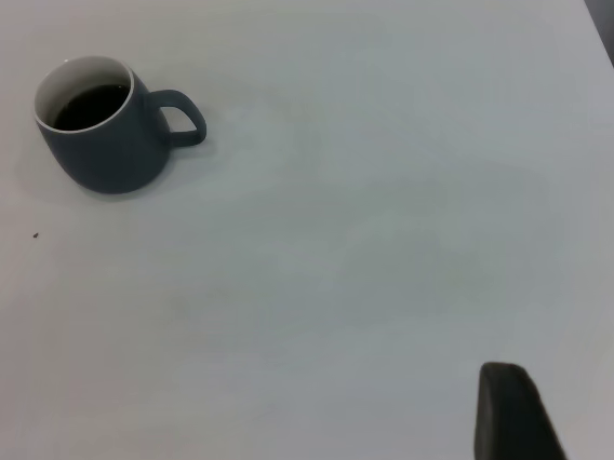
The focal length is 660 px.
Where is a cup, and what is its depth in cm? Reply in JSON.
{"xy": [116, 156], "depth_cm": 52.4}
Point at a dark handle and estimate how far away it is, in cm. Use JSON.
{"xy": [164, 98], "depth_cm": 54.8}
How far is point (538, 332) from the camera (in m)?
0.484
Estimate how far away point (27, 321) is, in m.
0.511
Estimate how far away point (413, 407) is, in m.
0.463
